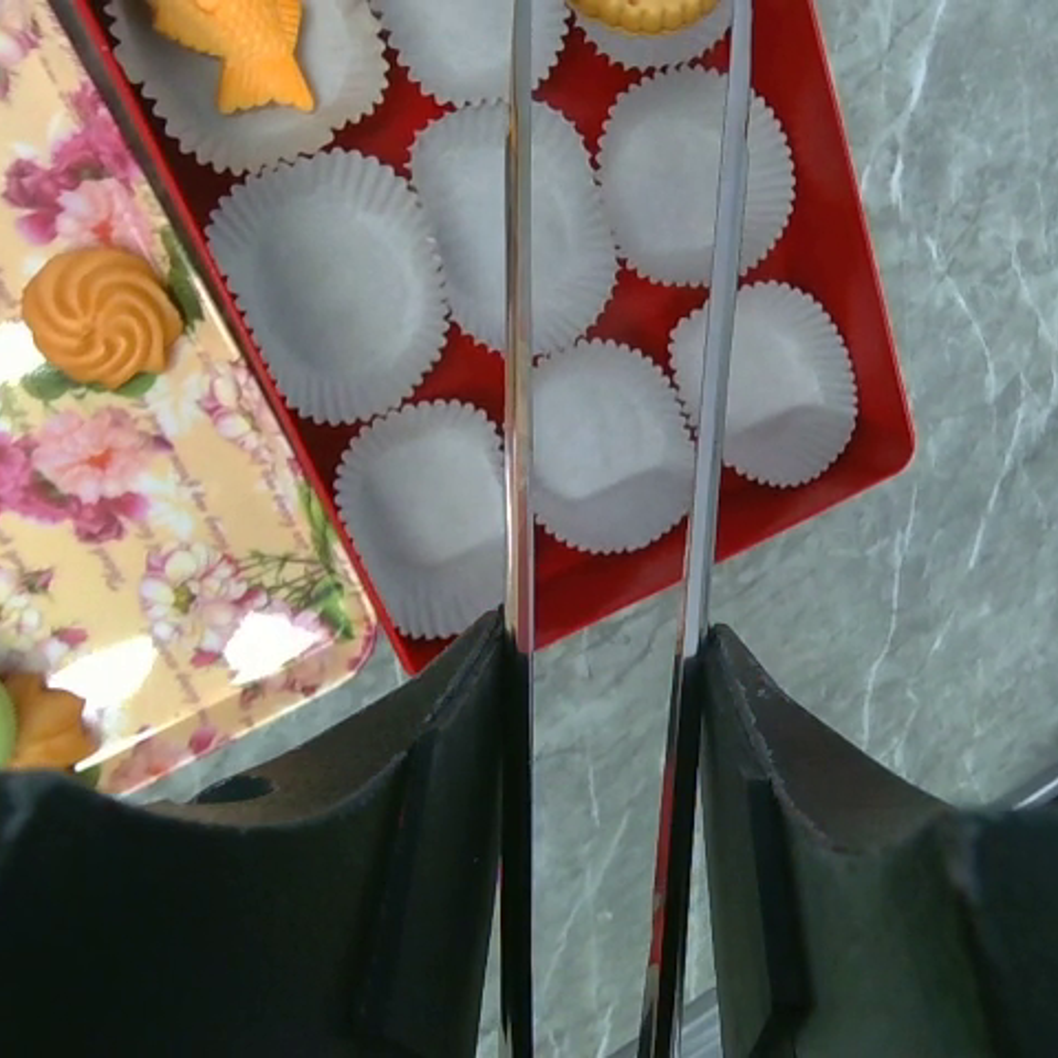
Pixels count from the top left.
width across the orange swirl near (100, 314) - 4.0 cm
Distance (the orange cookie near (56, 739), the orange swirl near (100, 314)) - 14.1 cm
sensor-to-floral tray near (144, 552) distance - 28.8 cm
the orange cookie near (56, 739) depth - 28.4 cm
